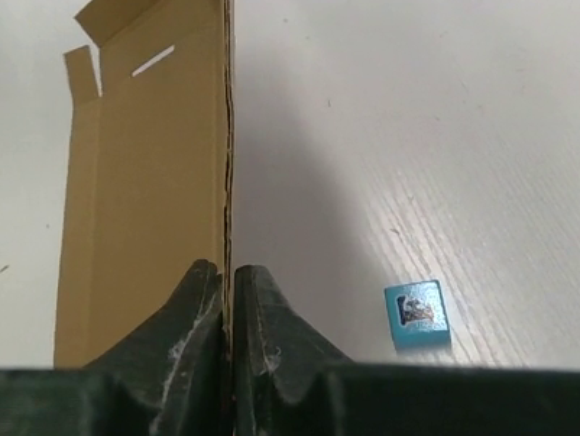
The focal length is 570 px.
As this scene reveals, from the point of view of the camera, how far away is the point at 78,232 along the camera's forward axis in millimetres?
380

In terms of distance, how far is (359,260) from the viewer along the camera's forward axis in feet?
1.118

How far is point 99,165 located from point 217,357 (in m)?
0.313

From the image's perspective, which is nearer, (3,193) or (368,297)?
(368,297)

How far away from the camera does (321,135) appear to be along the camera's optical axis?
0.386 meters

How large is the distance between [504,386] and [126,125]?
1.188 feet

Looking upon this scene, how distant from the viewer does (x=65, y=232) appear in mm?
393

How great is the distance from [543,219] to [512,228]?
0.016 m

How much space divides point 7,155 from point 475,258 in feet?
1.249

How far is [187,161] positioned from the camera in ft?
1.048

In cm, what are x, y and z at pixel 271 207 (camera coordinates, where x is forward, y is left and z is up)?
(37.3, 1.3, 0.7)

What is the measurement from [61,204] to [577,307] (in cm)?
35.0

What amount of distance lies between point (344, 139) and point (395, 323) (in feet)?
0.435

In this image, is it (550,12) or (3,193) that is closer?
(550,12)

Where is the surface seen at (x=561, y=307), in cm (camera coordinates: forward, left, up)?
(30.0, -13.7, -4.5)

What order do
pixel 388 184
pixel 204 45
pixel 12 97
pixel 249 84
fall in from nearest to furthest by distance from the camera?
pixel 204 45, pixel 388 184, pixel 249 84, pixel 12 97

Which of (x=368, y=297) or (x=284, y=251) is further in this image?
(x=284, y=251)

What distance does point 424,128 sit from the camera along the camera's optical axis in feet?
1.200

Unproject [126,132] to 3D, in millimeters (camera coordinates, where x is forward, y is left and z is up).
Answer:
(367, 108, 56)

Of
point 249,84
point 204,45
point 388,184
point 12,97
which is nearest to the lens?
point 204,45

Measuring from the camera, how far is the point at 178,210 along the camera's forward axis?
0.314 m

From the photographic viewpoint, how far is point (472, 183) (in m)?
0.342

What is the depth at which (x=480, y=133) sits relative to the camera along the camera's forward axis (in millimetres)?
353
